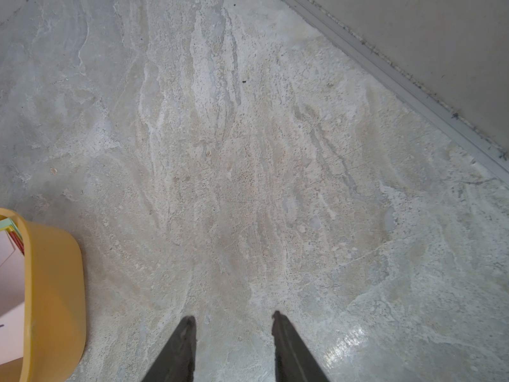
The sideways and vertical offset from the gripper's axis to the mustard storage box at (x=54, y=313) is 15.2 cm left and 7.0 cm down.
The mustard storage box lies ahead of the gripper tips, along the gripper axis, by 5.8 cm.
